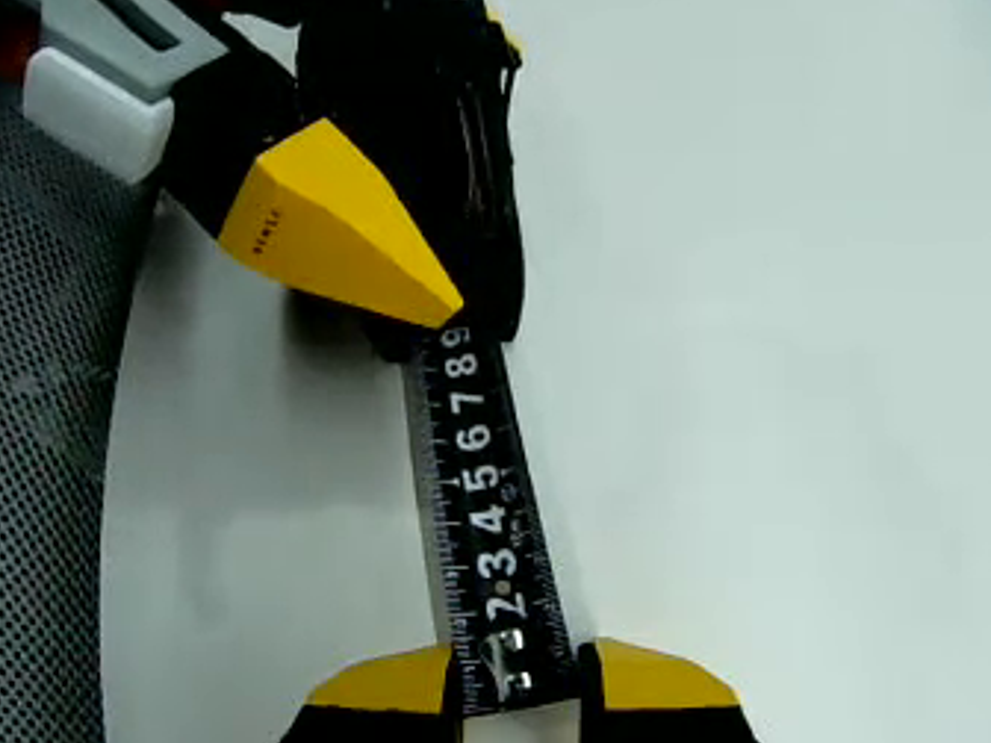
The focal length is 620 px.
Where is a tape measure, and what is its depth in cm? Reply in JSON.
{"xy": [511, 647], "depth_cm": 10.6}
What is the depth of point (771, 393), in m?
0.15
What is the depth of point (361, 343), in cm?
17.3
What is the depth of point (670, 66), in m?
0.23
